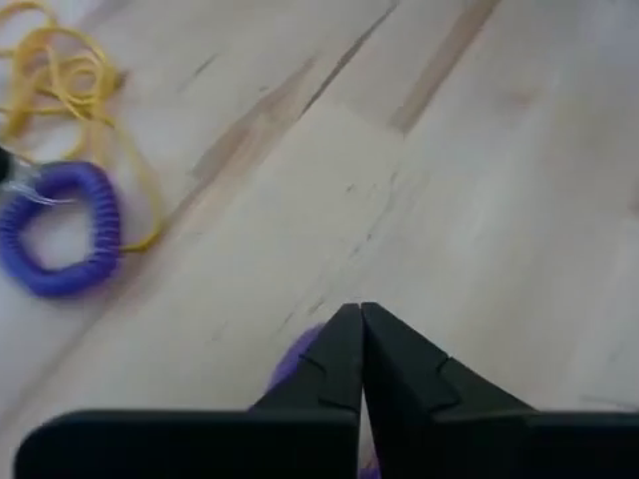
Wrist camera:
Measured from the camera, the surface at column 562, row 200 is 16.5 centimetres away.
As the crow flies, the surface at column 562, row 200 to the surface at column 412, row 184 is 5.8 centimetres.
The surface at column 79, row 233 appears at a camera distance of 16.3 centimetres.
